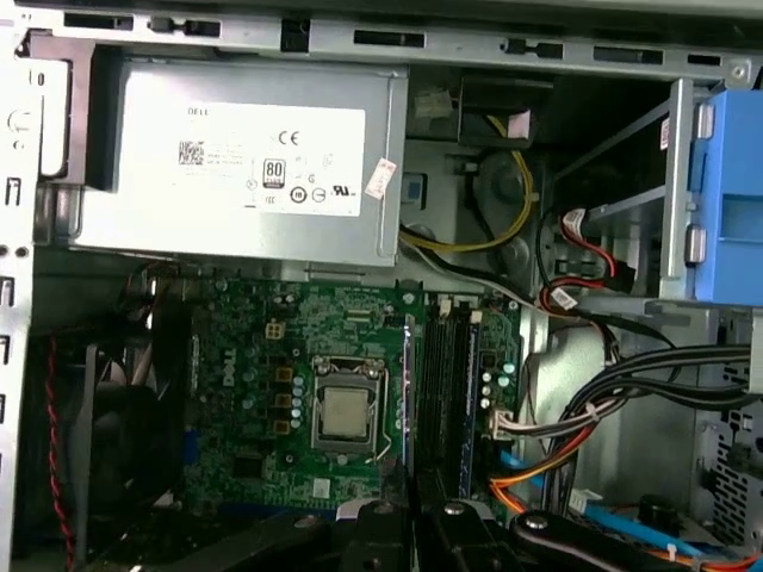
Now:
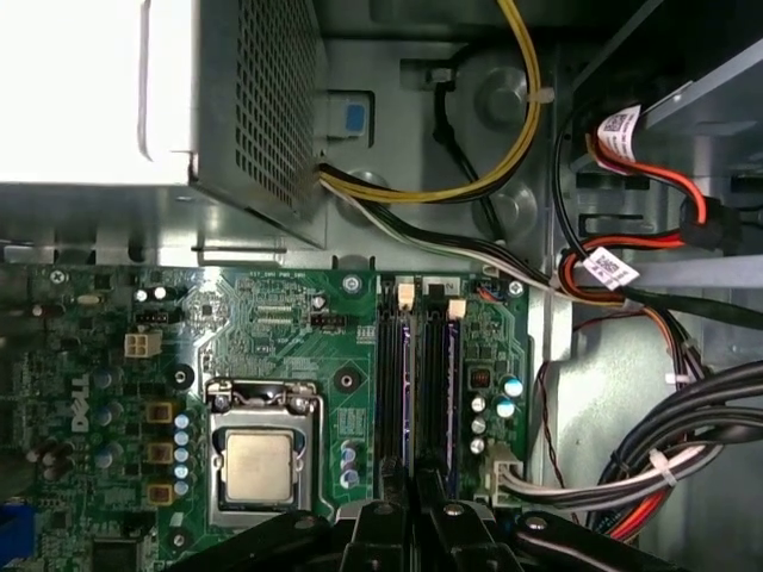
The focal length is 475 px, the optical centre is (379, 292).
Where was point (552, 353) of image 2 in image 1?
[535, 347]
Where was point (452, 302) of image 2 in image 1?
[473, 312]
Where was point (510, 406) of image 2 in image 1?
[506, 380]
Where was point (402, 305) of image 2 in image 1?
[442, 313]
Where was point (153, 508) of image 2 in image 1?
[273, 437]
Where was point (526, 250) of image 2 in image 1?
[521, 281]
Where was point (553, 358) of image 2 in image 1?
[535, 350]
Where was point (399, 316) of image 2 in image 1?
[440, 320]
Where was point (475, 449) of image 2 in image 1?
[483, 405]
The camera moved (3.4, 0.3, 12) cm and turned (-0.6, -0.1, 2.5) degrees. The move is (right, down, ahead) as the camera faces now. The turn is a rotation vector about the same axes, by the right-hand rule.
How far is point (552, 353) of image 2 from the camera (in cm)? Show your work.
In image 1: (535, 347)
Lens distortion: small
Corrected for the turn = (535, 347) rotated by (0.6, 0.1, -2.5) degrees = (538, 335)
Parallax in y = 335 - 353 = -18 px
Pixels from centre = 335 - 292 = 43 px
Depth = (focal length * move down - pixels from centre * move ahead) / parallax = (475 * 0.3 - 43 * 12) / (-18) = (142.5 - 516) / (-18) = -373.5 / (-18) = 20.8 cm
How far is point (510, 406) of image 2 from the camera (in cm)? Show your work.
In image 1: (506, 380)
Lens distortion: small
Corrected for the turn = (506, 380) rotated by (0.6, 0.1, -2.5) degrees = (510, 369)
Parallax in y = 369 - 406 = -37 px
Pixels from centre = 369 - 292 = 77 px
Depth = (focal length * move down - pixels from centre * move ahead) / parallax = (475 * 0.3 - 77 * 12) / (-37) = (142.5 - 924) / (-37) = -781.5 / (-37) = 21.1 cm
